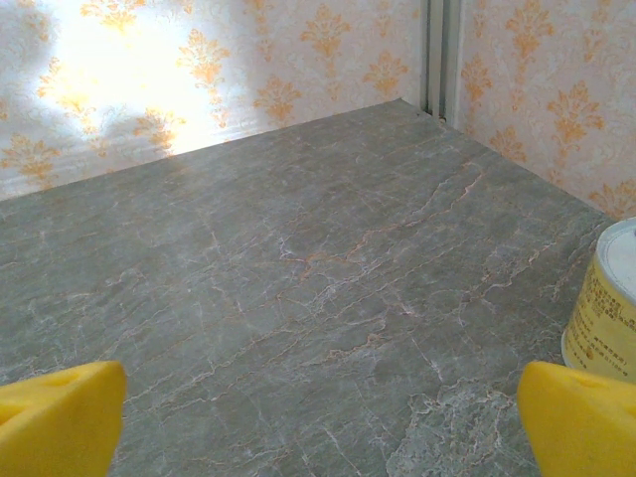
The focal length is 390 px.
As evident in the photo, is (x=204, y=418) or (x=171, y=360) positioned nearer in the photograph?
(x=204, y=418)

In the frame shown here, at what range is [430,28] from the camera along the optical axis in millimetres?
460

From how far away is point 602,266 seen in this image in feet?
0.514

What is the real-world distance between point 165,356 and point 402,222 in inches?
7.46

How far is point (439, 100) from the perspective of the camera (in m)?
0.503

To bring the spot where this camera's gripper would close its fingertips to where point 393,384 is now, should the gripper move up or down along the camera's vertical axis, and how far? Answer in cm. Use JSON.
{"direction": "down", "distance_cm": 3.9}

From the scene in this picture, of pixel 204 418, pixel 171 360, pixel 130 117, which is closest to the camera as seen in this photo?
pixel 204 418

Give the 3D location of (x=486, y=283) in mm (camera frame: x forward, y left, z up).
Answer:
(239, -101, -30)

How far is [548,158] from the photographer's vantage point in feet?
1.246

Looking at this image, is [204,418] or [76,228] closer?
[204,418]

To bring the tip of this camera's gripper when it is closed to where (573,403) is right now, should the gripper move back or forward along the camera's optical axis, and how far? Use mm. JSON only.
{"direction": "back", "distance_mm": 19}

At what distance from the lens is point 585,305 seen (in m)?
0.170

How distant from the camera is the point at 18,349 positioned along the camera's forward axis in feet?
0.810

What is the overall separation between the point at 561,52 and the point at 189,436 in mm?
399

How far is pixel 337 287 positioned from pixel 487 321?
9.1 cm

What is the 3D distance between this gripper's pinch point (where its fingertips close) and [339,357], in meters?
0.122

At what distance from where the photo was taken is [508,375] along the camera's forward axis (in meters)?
0.189

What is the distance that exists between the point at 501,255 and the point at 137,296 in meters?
0.251

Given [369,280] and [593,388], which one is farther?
[369,280]

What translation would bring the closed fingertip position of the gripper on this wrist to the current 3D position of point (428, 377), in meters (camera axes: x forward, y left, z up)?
(0.101, -0.053, -0.036)

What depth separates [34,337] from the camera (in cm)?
25.4

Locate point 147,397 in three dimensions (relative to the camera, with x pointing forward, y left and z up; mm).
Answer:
(206, 93, -87)

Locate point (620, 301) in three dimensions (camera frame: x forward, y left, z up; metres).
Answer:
(0.148, -0.115, -0.025)

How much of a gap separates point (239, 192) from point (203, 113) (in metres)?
0.146

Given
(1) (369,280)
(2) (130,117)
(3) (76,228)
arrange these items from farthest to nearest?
1. (2) (130,117)
2. (3) (76,228)
3. (1) (369,280)

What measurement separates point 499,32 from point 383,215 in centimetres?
24.8

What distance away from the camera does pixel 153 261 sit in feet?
0.990
